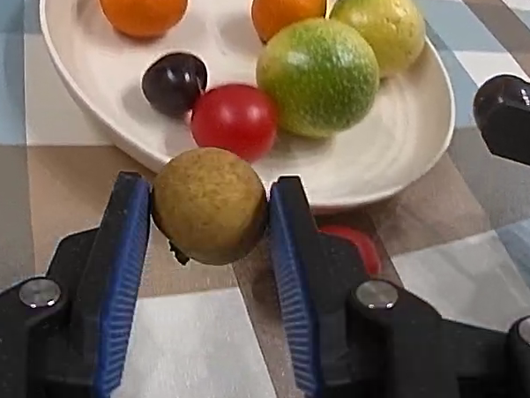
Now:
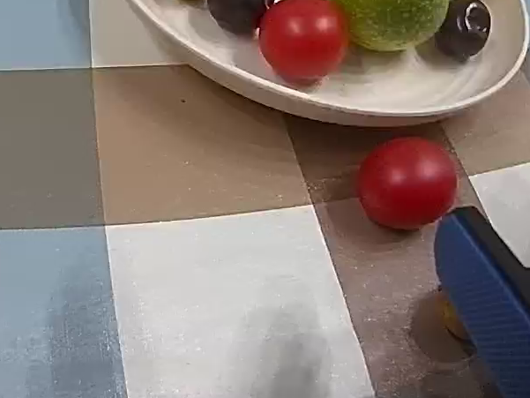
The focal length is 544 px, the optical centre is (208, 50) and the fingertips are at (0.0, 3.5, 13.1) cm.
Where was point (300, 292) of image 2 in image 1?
[228, 370]
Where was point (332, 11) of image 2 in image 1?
[264, 100]
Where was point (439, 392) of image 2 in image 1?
out of view
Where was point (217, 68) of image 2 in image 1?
[143, 152]
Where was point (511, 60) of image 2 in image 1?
[438, 143]
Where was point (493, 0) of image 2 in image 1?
[421, 83]
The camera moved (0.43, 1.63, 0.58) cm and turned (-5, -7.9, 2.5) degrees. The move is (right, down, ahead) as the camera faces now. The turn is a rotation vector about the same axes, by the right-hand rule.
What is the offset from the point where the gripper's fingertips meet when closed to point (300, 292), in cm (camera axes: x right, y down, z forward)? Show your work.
Match in image 1: (228, 370)
Lens distortion: too large to triangulate
Estimated depth ≈ 17.2 cm
Right of the camera ≈ 3.2 cm
Down from the camera ≈ 8.3 cm
From the fingertips = (right, down, depth) - fingertips = (3.2, 8.3, 17.2) - (0.0, 3.5, 13.1) = (3.2, 4.8, 4.1) cm
If I closed now, would that point be between the fingertips? no
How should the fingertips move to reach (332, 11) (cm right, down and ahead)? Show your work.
Match in image 1: (264, 100)
Lens distortion: small
Corrected for the turn = (264, 100) rotated by (5, 7.9, -2.5) degrees = (342, 49)
Shift in y = 49 - 11 = 38 px
Pixels from centre = 49 - 50 = -1 px
Depth = (focal length · move down - pixels from centre · move ahead) / shift = (544 · 1.63 - (-1) · 0.58) / 38 = (886.72 - (-0.58)) / 38 = 887.3 / 38 = 23.3 cm
Right of the camera ≈ 5.5 cm
Down from the camera ≈ -1.7 cm
From the fingertips = (right, down, depth) - fingertips = (5.5, -1.7, 23.3) - (0.0, 3.5, 13.1) = (5.5, -5.2, 10.2) cm
If I closed now, would that point be between the fingertips? no
